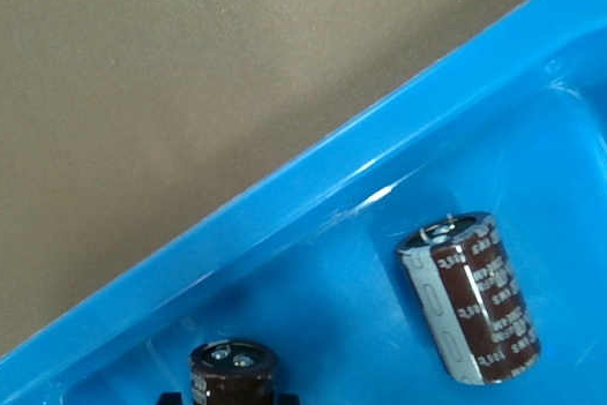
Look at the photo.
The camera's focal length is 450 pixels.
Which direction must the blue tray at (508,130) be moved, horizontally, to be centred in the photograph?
left
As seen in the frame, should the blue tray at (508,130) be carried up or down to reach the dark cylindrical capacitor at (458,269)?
down
